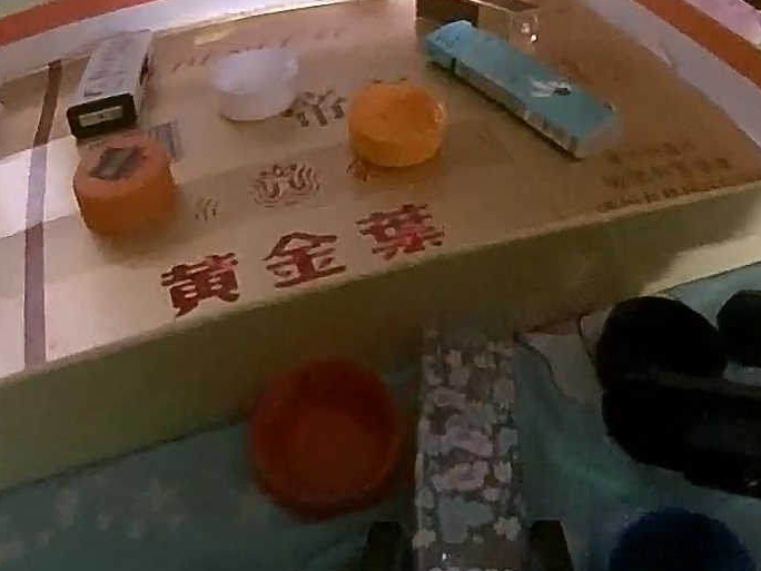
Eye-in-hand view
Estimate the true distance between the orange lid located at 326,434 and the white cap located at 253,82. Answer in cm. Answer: I'd say 13.8 centimetres.
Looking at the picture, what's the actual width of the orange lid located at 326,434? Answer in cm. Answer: The orange lid located at 326,434: about 3.1 centimetres.
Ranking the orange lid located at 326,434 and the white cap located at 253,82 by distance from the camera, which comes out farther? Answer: It's the white cap.
